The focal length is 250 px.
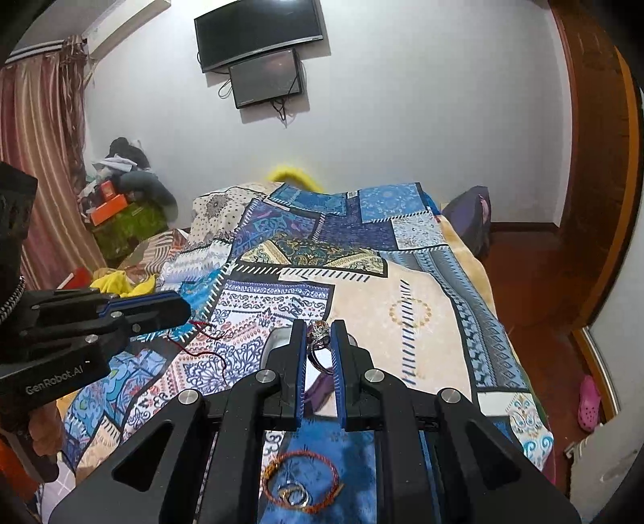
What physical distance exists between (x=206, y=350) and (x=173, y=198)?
67.41 inches

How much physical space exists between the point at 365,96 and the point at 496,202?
1.09 metres

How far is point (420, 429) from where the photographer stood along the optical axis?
0.201ft

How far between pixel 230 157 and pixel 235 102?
0.37 m

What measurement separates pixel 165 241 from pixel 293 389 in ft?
3.96

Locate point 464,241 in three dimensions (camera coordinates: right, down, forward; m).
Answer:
(0.815, -0.138, 1.165)

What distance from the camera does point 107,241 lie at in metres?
1.31

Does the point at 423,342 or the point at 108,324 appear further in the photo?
the point at 423,342

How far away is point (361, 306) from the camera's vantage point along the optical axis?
31.6cm

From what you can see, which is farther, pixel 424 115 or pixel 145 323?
pixel 424 115

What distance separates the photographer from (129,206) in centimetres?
129.6

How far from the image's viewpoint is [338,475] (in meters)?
0.14

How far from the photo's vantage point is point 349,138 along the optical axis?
1.26m

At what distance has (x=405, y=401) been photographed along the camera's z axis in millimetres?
64

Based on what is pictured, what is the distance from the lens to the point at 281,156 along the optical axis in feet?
4.50

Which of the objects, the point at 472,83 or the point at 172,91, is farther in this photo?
the point at 172,91

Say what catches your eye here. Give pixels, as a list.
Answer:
- ring [319, 342]

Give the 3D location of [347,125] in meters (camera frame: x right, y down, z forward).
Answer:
(0.187, -0.787, 1.218)
